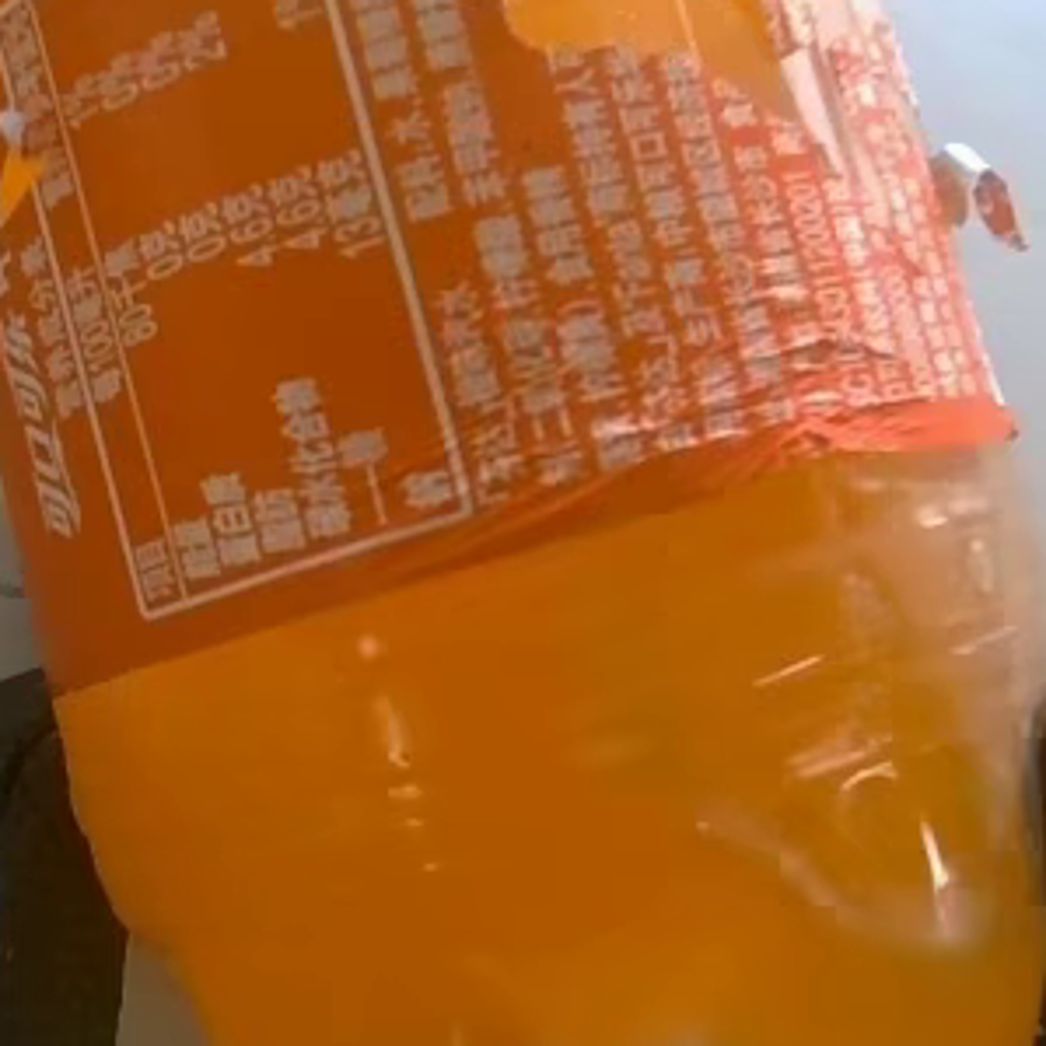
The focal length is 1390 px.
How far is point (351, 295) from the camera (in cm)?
6.5
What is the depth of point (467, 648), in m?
0.067
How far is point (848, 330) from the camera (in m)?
0.070
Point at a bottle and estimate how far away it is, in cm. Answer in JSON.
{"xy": [509, 767], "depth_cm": 6.8}
